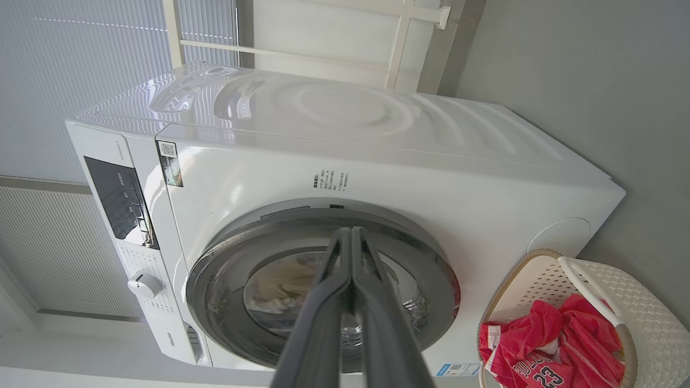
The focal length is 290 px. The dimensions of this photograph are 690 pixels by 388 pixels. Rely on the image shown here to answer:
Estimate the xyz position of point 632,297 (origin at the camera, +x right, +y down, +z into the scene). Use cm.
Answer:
(38.2, 13.7, 36.2)

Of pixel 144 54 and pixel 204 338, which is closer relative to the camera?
pixel 204 338

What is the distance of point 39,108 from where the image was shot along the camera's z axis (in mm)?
1330

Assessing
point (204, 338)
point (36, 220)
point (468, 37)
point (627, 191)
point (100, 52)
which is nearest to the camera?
point (627, 191)

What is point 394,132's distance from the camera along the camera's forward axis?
1.770ft

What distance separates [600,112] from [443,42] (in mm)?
765

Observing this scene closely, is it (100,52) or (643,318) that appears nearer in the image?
(643,318)

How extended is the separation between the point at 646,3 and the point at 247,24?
4.213 feet

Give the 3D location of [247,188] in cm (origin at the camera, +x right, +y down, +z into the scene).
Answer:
(-14.7, -0.9, 43.2)

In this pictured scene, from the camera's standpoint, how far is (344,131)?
0.51 m

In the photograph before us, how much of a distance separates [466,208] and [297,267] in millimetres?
311

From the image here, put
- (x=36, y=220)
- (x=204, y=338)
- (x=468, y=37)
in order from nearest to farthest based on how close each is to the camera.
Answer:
(x=204, y=338) → (x=468, y=37) → (x=36, y=220)

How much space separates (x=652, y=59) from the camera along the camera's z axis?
45.1 cm

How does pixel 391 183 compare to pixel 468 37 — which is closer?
pixel 391 183

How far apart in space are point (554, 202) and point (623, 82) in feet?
0.85

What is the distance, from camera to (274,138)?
1.463 feet

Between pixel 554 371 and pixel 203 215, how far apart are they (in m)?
0.60

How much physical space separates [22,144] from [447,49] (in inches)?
82.21

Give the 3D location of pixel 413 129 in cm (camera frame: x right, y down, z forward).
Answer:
(13.3, -12.6, 57.3)

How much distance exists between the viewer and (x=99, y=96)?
4.359 ft

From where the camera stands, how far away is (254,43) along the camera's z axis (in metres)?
1.31

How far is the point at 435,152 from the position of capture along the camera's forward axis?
0.48 meters

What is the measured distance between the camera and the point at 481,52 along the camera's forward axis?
1000 mm
